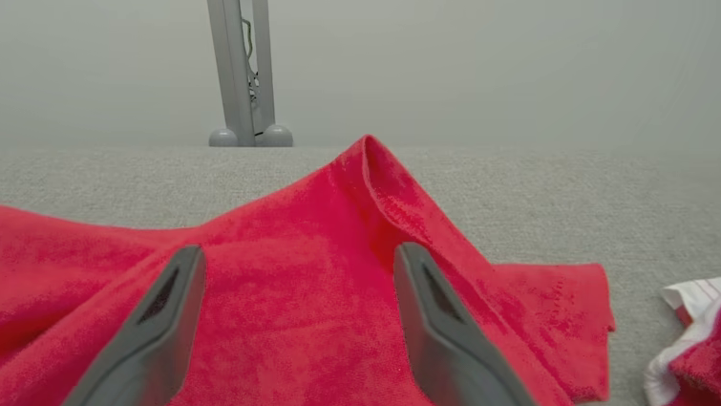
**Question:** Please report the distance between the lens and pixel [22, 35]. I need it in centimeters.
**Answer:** Approx. 52.2 cm

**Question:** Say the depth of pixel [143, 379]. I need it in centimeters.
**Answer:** Approx. 7.1 cm

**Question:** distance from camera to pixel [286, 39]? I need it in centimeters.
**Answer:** Approx. 55.8 cm

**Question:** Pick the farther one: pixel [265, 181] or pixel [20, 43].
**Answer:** Pixel [20, 43]

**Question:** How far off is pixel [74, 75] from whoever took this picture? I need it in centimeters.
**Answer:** Approx. 55.4 cm

